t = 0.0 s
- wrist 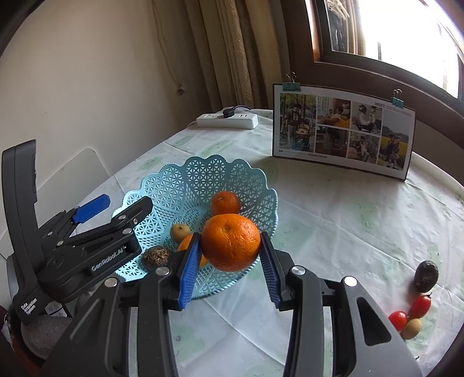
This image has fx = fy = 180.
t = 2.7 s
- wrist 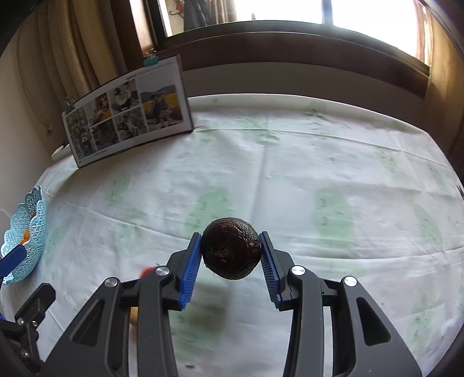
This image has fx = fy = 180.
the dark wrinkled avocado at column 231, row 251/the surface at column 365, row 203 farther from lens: The surface at column 365, row 203
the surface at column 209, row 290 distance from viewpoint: 0.124 metres
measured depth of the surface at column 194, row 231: 0.163 metres
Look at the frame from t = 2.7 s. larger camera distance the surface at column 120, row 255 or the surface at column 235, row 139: The surface at column 235, row 139
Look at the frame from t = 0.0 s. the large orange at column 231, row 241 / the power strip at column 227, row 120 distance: 0.425 metres
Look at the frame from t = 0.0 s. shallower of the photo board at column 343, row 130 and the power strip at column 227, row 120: The photo board
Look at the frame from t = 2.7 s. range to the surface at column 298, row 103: 0.290 metres
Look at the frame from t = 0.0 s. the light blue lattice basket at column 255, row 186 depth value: 0.227 metres
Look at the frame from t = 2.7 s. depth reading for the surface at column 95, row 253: 0.154 metres
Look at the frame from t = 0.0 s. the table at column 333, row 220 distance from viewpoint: 0.210 metres
